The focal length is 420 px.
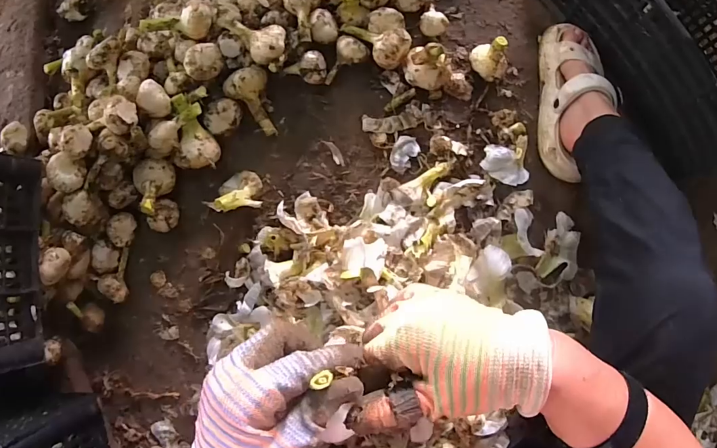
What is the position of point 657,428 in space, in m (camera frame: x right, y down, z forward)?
(0.199, 0.122, 0.194)

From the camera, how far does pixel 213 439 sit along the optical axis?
0.191 m

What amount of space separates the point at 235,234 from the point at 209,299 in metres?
0.107

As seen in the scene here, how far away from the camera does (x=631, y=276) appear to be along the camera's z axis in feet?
1.050

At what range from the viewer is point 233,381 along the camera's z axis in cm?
20.0

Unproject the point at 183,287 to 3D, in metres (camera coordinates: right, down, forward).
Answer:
(-0.269, 0.095, 0.599)

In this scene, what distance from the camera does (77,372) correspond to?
1.708ft

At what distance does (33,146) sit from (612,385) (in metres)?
0.865

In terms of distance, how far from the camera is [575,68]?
0.521 meters

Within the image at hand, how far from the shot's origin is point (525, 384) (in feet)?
0.668

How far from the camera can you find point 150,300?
0.599 meters

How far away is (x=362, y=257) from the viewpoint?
1.612ft

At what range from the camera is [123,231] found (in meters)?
0.568

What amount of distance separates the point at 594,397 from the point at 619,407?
2.4 centimetres

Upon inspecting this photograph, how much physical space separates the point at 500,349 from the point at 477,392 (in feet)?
0.087

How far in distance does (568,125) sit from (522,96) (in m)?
0.100

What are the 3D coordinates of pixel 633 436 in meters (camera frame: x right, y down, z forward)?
(0.178, 0.124, 0.194)
